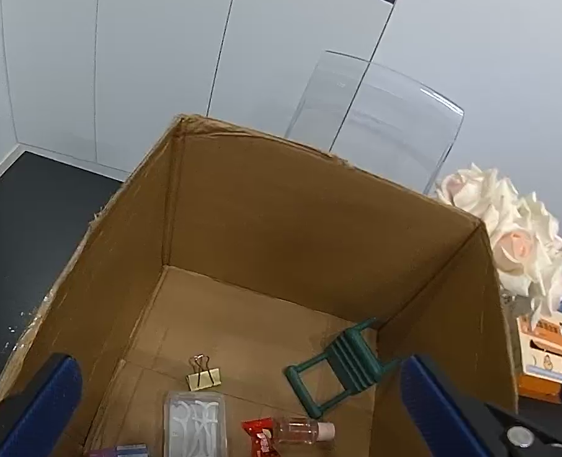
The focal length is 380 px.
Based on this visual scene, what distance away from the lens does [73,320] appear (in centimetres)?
20.6

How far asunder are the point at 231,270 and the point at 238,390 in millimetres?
130

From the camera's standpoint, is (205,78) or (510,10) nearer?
(510,10)

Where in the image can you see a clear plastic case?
(196, 435)

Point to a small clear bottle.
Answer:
(302, 431)

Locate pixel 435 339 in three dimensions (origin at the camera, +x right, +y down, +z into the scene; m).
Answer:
(0.144, 0.099, 0.320)

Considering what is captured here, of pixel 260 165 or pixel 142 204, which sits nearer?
pixel 142 204

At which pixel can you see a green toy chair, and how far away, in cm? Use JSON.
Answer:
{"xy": [340, 362], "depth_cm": 38.0}

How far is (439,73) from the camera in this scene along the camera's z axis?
3.173 feet

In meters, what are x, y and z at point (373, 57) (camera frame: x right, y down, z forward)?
(0.267, -0.475, 0.970)

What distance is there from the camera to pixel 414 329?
36.4 cm

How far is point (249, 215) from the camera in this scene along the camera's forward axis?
0.35 meters

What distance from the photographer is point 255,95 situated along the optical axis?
3.618 ft

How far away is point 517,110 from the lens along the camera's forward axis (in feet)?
3.24

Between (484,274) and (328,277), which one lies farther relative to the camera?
(328,277)

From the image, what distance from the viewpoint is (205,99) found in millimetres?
1126

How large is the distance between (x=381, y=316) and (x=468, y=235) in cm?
15.4

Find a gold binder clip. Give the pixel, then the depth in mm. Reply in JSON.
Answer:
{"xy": [203, 376], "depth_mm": 340}

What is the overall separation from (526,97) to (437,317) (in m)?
1.00

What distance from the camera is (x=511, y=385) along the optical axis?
20.3cm

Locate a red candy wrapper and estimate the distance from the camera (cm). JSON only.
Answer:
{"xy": [258, 440], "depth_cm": 31.6}

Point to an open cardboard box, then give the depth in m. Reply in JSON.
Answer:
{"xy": [282, 213], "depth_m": 0.341}

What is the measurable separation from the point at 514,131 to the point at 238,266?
108.1 cm
